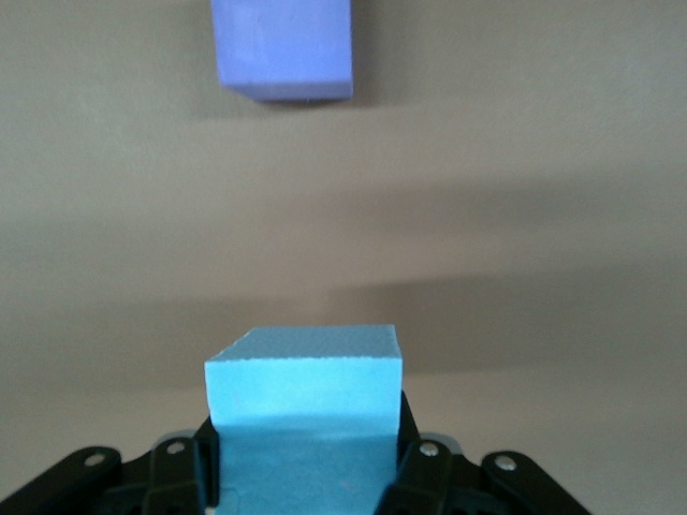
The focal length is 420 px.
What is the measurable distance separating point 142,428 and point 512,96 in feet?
1.114

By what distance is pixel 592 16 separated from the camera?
234mm

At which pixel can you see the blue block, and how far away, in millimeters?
(304,413), 122 millimeters

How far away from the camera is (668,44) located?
9.33 inches

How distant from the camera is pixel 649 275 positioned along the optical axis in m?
0.271

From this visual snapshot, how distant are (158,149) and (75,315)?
5.14 inches

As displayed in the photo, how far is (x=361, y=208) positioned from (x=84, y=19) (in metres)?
0.195

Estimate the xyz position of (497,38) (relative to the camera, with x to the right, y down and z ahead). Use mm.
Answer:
(87, -128, 237)

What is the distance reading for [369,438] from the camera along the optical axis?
0.122 m

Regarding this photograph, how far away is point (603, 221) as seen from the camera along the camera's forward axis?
0.262 m

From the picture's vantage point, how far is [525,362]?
0.287 meters

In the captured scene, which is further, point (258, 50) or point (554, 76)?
point (554, 76)

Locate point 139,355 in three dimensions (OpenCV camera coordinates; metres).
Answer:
(-0.145, 0.068, 0.290)

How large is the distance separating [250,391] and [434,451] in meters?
0.055

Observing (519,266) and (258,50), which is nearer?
(258,50)

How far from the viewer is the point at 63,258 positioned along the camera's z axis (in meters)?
0.273

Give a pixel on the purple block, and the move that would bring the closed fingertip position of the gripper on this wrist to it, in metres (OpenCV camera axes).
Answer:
(284, 48), offset (-0.017, -0.154, 0.022)

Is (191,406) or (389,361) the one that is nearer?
(389,361)

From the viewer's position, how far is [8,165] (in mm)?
258
